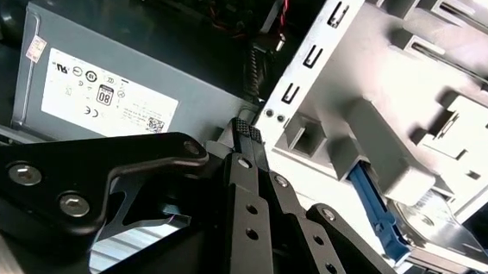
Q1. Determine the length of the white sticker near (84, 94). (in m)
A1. around 0.078 m

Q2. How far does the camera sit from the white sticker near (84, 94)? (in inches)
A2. Looks like 8.1 in.

